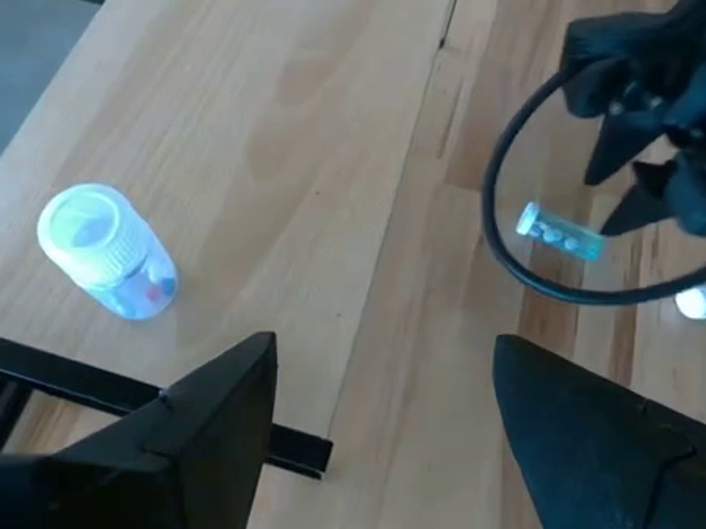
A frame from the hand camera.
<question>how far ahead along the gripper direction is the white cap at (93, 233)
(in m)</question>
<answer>Approx. 0.064 metres</answer>
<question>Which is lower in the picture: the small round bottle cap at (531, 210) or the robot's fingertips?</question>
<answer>The robot's fingertips</answer>
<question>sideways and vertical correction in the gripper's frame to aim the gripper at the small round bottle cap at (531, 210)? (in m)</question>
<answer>0.139 metres to the right, 0.041 metres down</answer>
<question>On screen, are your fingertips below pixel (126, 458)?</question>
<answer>No</answer>
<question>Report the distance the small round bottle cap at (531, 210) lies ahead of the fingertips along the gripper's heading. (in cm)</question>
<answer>Approx. 31.3 centimetres</answer>
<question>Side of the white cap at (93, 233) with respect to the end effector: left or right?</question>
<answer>Left</answer>
